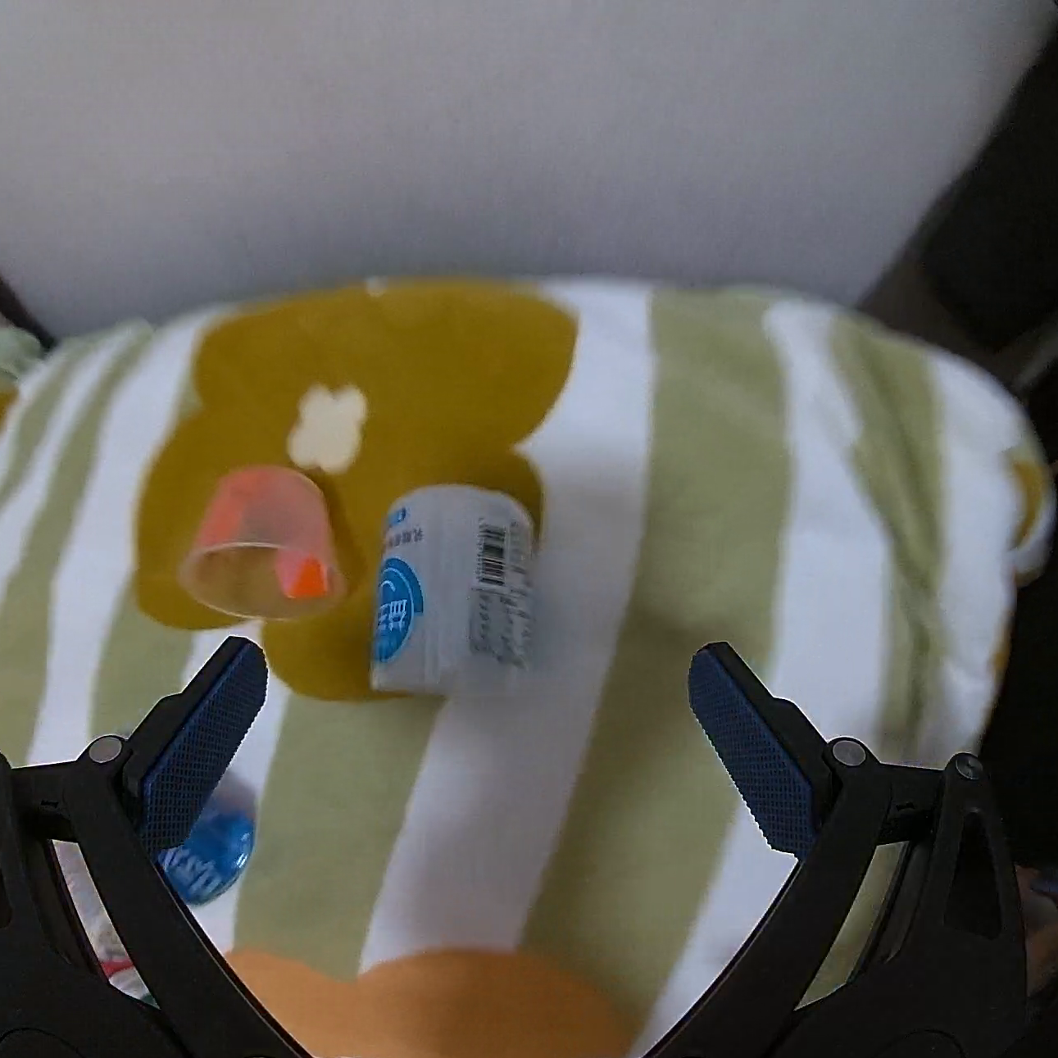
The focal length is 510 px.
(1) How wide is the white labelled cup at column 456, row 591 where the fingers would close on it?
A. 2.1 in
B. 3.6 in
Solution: A
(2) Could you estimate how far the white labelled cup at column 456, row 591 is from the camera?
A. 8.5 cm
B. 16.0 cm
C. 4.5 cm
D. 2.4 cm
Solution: B
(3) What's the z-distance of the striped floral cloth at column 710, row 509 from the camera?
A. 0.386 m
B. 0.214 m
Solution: B
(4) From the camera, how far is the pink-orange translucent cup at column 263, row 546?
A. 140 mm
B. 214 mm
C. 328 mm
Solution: B
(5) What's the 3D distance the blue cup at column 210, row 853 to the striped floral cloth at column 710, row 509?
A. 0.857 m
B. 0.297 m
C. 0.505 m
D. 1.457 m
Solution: B
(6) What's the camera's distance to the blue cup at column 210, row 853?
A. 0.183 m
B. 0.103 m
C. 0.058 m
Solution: A
